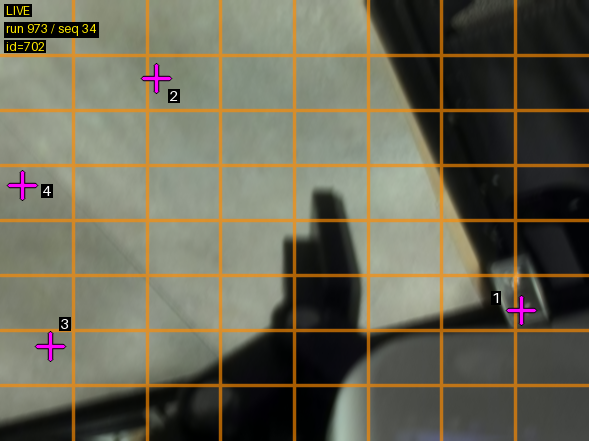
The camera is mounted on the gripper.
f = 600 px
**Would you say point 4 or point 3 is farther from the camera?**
point 3

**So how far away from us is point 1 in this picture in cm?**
approximately 30.5 cm

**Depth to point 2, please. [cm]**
approximately 24.3 cm

